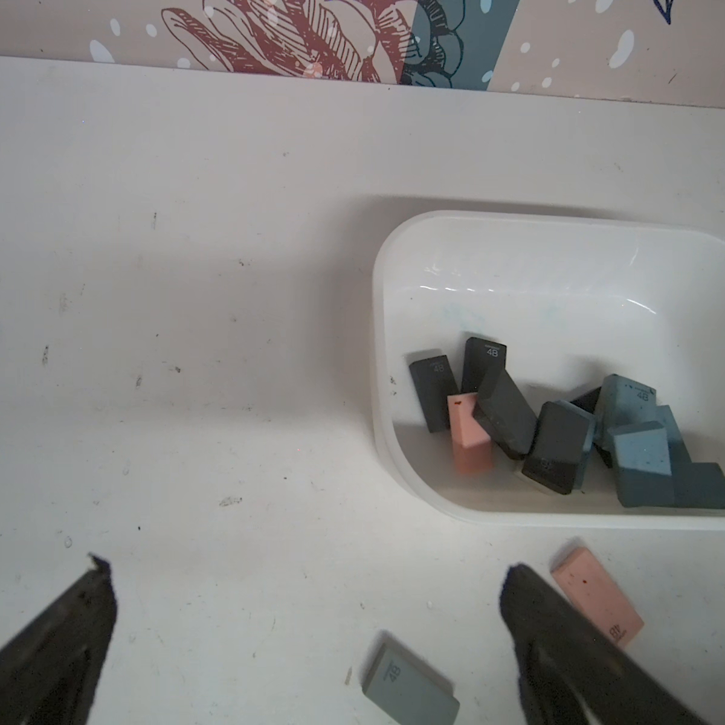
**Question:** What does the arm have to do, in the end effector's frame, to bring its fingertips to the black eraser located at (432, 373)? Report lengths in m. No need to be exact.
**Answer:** Right: 0.08 metres, down: 0.04 metres, forward: 0.17 metres

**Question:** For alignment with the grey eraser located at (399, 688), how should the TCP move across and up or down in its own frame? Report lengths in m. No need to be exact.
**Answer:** Right: 0.05 metres, down: 0.15 metres

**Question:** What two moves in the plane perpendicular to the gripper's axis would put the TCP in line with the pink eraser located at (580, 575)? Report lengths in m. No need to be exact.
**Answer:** Right: 0.16 metres, down: 0.12 metres

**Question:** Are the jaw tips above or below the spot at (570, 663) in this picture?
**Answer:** Above

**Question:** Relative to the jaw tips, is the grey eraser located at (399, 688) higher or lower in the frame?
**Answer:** Lower

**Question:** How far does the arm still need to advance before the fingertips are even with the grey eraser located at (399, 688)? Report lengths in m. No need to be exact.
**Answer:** 0.05 metres

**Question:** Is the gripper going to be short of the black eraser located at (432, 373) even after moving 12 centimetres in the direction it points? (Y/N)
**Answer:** Y

